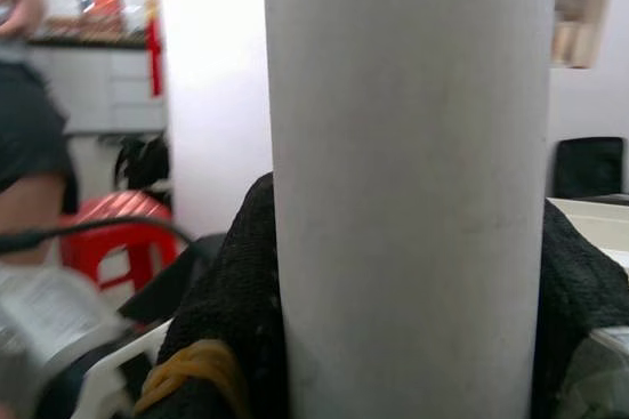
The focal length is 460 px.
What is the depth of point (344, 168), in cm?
5.3
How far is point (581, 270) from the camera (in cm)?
6.2
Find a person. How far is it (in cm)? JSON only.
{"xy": [15, 74], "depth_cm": 92.3}
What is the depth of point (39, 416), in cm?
19.4
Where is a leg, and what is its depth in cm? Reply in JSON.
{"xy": [409, 178], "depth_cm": 5.2}
